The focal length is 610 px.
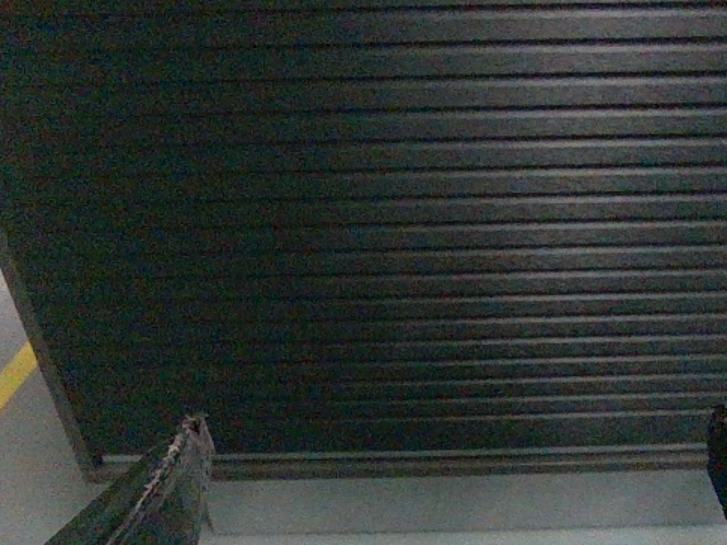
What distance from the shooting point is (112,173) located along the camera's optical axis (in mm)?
489

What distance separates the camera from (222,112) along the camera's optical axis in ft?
1.549

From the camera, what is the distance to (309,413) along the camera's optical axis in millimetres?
616

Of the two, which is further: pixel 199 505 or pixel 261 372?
pixel 261 372

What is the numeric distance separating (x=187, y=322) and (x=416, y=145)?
10.06 inches

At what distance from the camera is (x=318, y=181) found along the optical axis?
49.5 centimetres

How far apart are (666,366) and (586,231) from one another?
18.4 cm

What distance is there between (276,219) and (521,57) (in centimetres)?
22.7

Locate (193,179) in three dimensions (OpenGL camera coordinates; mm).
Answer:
(-135, 73, -495)

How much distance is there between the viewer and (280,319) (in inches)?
21.76

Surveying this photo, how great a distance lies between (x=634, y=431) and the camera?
61.5 centimetres

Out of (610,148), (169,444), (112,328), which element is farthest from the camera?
(112,328)

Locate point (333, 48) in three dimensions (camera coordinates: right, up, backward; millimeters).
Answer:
(-21, 159, -442)

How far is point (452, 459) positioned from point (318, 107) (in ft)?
1.295

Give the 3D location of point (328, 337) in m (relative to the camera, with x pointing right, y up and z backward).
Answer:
(-0.032, -0.061, -0.558)

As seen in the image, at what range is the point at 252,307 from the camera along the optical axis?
0.547 metres

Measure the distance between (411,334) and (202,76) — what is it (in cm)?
27.4

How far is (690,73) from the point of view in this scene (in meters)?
0.455

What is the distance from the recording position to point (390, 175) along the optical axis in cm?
49.0

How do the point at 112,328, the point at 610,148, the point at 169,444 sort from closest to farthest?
the point at 169,444 → the point at 610,148 → the point at 112,328

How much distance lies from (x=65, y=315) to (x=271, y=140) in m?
0.256

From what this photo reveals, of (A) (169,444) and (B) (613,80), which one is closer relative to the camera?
(A) (169,444)

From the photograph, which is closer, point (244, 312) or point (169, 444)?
point (169, 444)
